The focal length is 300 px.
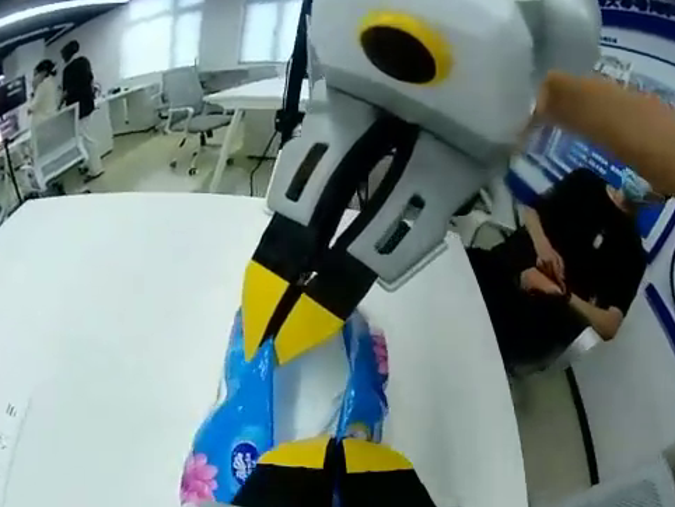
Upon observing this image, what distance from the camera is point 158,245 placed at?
39.6 centimetres

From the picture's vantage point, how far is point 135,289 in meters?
0.323

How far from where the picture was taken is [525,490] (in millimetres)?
181

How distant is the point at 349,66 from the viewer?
0.270 ft

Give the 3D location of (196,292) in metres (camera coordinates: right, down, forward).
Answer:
(-0.175, 0.043, 0.336)

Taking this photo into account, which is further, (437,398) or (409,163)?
(437,398)

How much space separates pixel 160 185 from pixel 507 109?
8.626 feet

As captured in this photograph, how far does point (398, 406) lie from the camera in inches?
10.09

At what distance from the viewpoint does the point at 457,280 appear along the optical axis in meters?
0.428

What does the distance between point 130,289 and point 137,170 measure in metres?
2.787

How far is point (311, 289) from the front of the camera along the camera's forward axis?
0.113 m

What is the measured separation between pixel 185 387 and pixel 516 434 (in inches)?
14.04

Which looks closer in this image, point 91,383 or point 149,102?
point 91,383

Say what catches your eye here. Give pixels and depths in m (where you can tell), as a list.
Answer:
- blue-and-white soft tissue pack (296, 405)
- white round table (86, 329): 0.258 m

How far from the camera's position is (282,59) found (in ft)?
10.877

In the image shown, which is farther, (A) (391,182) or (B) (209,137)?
(B) (209,137)

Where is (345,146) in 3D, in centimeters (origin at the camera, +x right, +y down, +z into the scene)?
(0.3, -4.2, 11.0)

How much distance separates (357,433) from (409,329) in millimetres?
242
